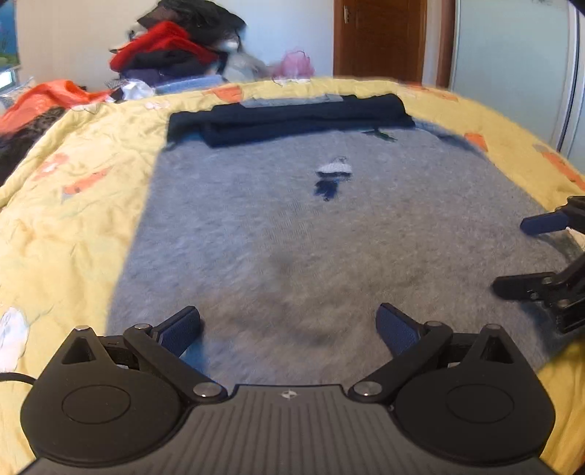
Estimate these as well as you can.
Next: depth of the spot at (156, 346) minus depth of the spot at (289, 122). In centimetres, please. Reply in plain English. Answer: My estimate is -26.6cm.
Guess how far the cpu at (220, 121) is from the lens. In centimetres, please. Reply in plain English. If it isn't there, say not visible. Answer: not visible
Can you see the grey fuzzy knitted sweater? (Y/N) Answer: Y
